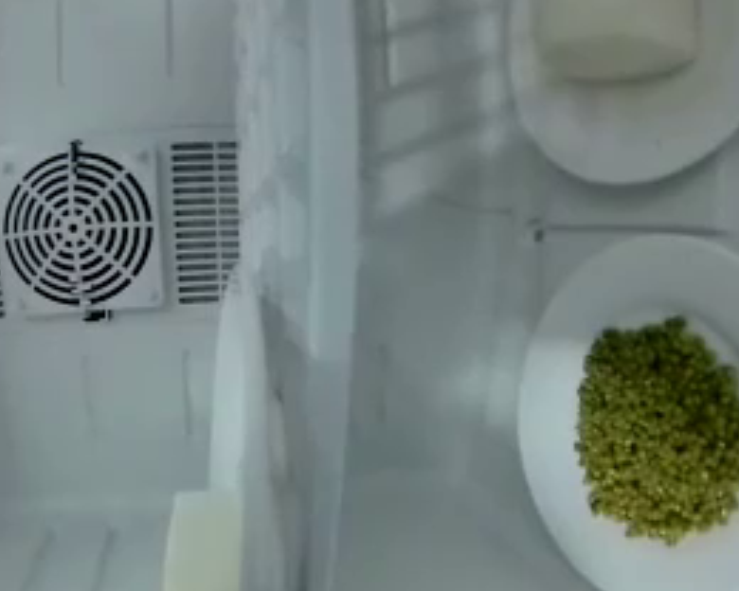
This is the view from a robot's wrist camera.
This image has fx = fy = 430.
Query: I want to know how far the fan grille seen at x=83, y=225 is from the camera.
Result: 7.6 inches.
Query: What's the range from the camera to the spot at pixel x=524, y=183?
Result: 10.9 inches.
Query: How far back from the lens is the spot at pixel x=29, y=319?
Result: 7.5 inches.
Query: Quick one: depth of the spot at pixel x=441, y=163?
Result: 10.9 inches.
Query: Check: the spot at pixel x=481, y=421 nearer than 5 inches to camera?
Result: No.
